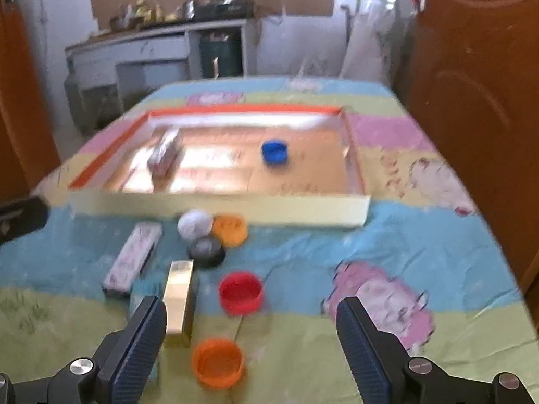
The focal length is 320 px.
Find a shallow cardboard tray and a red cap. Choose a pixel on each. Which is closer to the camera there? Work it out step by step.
Shallow cardboard tray: at (217, 206), depth ≈ 27.8 cm
Red cap: at (240, 292), depth ≈ 21.8 cm
Comparison: 21.8 < 27.8
Closer: red cap
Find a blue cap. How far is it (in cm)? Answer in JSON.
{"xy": [276, 151], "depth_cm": 36.3}
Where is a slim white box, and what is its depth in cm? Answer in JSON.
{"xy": [133, 260], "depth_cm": 24.5}
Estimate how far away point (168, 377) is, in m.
0.175
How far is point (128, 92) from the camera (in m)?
1.904
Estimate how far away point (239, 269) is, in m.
0.242
